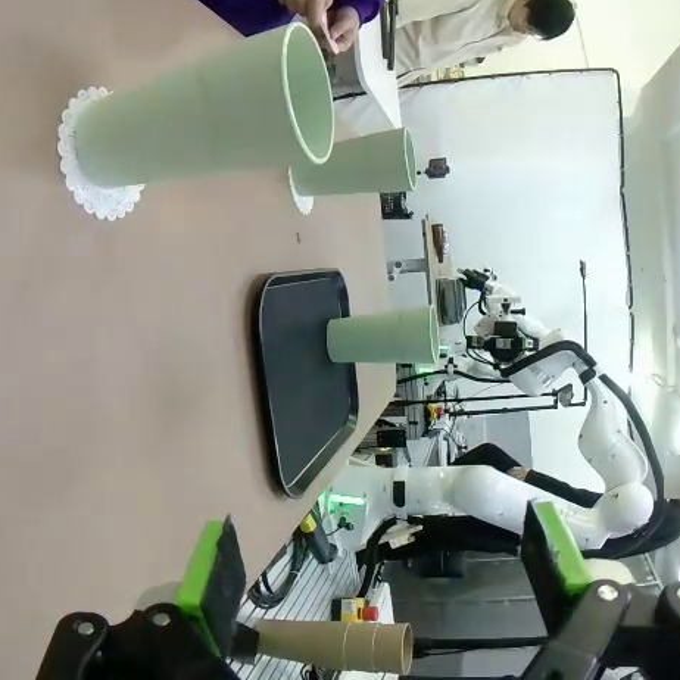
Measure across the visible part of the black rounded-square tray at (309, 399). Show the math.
Physical size ≈ 26.2 cm
Edges: (296, 273), (316, 475)
Apparent size = √((316 - 296)² + (475 - 273)²) = 203 px
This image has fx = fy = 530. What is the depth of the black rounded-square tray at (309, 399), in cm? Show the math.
Depth = focal length × physical size / apparent size = 530 × 26.2 / 203 = 68.4 cm
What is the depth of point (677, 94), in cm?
313.7
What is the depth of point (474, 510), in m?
1.05
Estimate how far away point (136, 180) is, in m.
0.31
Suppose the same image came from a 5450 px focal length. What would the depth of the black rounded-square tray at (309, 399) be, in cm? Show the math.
Depth = focal length × physical size / apparent size = 5450 × 26.2 / 203 = 703.4 cm
